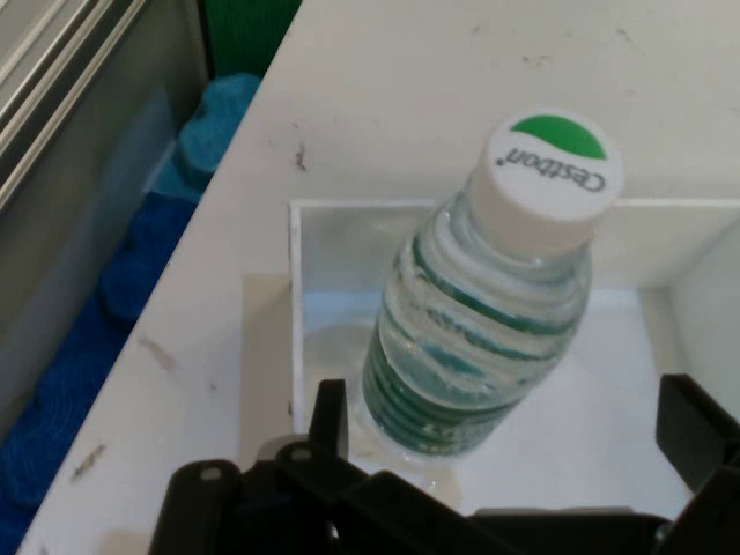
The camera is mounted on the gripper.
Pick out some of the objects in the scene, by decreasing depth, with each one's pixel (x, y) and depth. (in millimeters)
blue towel: [171, 183]; 667 mm
blue towel: [202, 142]; 653 mm
blue towel: [125, 286]; 578 mm
blue towel: [32, 452]; 508 mm
blue towel: [14, 522]; 493 mm
white box: [585, 436]; 326 mm
clear plastic water bottle: [482, 302]; 187 mm

